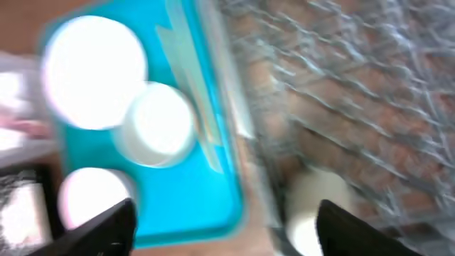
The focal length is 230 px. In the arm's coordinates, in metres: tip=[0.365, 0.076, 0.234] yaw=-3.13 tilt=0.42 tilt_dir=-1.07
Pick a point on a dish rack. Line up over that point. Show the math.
Dish rack: pixel (370, 84)
Going straight down, the gripper lands at: (260, 142)
Gap right in the picture ≈ 0.133 m
Gap up in the picture ≈ 0.076 m
Picture right, in the arm's axes = (cos(yaw), sin(yaw)) = (cos(-3.13), sin(-3.13)) = (-1.000, -0.012)
Picture up, in the arm's axes = (-sin(yaw), cos(yaw)) = (0.012, -1.000)
Move = gap right × picture right + gap up × picture up = 0.133 × (-1.000, -0.012) + 0.076 × (0.012, -1.000) = (-0.132, -0.078) m
Target = tip + move = (0.365, 0.076) + (-0.132, -0.078) = (0.233, -0.002) m
Distance to move = √((-0.132)² + (-0.078)²) = 0.153 m
Lined up before moving (within 0.02 m)? 0.153 ≥ 0.02, so no
